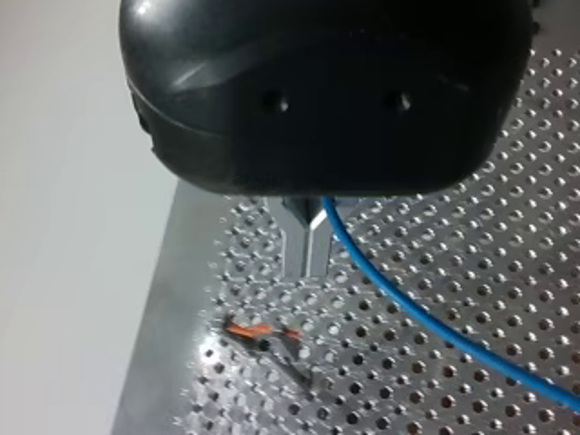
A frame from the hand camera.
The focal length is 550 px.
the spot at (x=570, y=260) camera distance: 39.7 cm
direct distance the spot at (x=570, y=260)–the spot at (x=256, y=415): 24.5 cm
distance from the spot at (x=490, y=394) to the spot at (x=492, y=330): 4.2 cm
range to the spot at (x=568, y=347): 37.3 cm
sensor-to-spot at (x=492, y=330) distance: 38.5 cm
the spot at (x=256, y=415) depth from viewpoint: 38.7 cm
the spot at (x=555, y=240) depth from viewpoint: 40.4 cm
